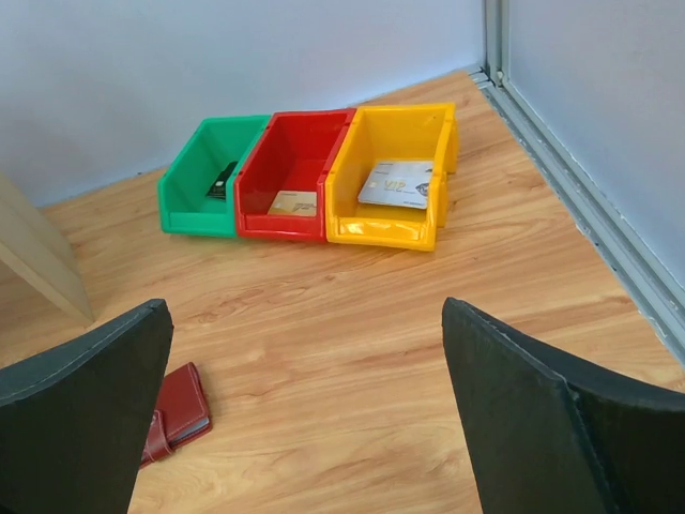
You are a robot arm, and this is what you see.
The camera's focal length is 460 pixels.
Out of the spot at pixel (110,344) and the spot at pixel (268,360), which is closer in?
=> The spot at pixel (110,344).
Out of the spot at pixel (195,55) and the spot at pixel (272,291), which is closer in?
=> The spot at pixel (272,291).
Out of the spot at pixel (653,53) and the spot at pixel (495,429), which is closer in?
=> The spot at pixel (495,429).
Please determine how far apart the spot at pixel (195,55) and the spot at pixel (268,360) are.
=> 47.1 centimeters.
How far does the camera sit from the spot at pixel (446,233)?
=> 51.9 centimeters.
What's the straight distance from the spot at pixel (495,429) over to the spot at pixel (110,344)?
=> 9.1 centimeters.
